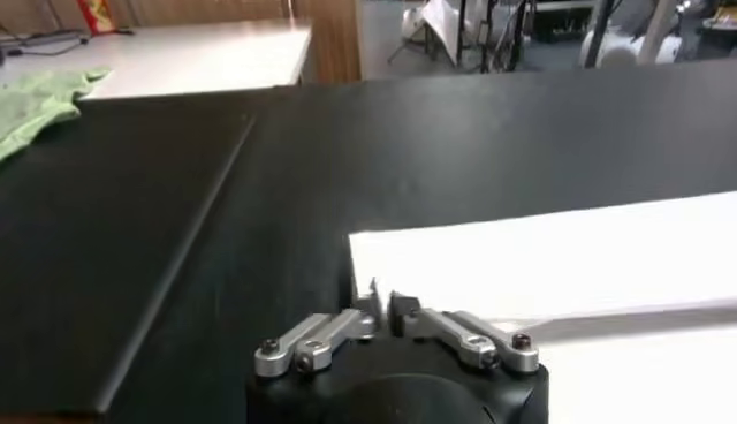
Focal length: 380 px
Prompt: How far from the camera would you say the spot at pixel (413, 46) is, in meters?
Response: Somewhere near 3.575 m.

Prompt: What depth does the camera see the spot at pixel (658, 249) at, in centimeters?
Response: I'd estimate 28.7 cm.

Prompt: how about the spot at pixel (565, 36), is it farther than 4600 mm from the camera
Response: No

